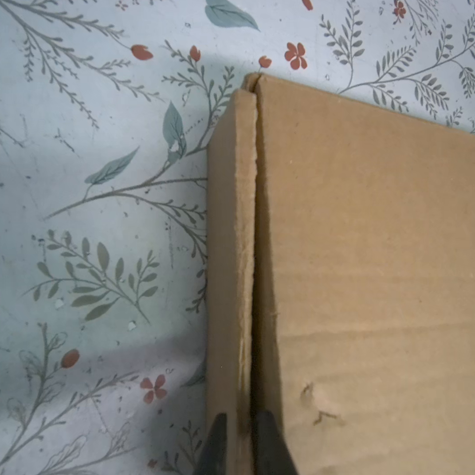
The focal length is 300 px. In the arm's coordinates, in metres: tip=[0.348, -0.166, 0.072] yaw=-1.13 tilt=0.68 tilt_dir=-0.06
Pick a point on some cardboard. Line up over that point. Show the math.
Cardboard: pixel (436, 343)
Going straight down, the gripper lands at: (238, 430)
Offset right in the image ≈ 0.092 m
Offset up in the image ≈ 0.021 m
Image right, in the arm's axes = (cos(yaw), sin(yaw)) = (cos(-1.13), sin(-1.13)) = (0.427, -0.904)
Image up, in the arm's axes = (-sin(yaw), cos(yaw)) = (0.904, 0.427)
Move = offset right × image right + offset up × image up = 0.092 × (0.427, -0.904) + 0.021 × (0.904, 0.427) = (0.058, -0.074) m
New position = tip + move = (0.348, -0.166) + (0.058, -0.074) = (0.406, -0.240) m
Length of the move = √(0.058² + (-0.074)²) = 0.094 m
Lined up before the move (within 0.02 m)? 0.094 ≥ 0.02, so no
